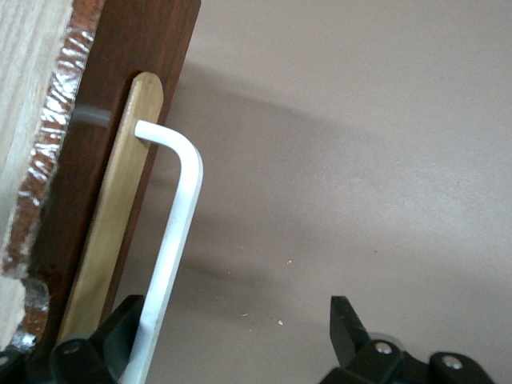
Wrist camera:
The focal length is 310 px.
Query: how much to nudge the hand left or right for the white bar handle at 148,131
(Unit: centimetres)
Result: 3.5 centimetres to the left
